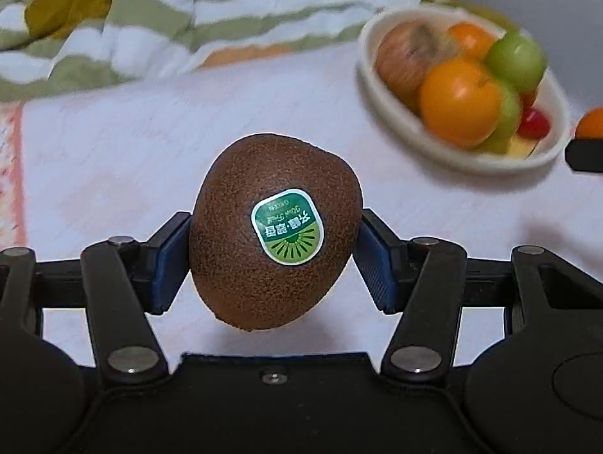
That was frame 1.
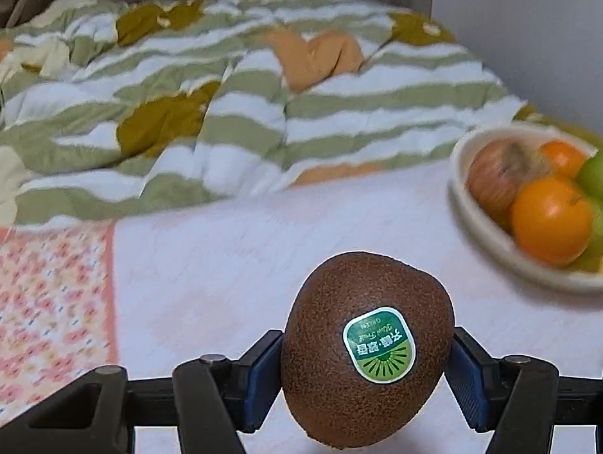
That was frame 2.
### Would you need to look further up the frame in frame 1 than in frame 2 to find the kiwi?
Yes

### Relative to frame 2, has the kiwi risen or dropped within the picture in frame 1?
Risen

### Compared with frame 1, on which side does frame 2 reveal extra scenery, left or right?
Left

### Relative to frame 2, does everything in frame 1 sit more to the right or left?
Left

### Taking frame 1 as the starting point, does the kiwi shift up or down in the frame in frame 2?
Down

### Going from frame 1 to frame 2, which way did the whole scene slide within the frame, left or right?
Right

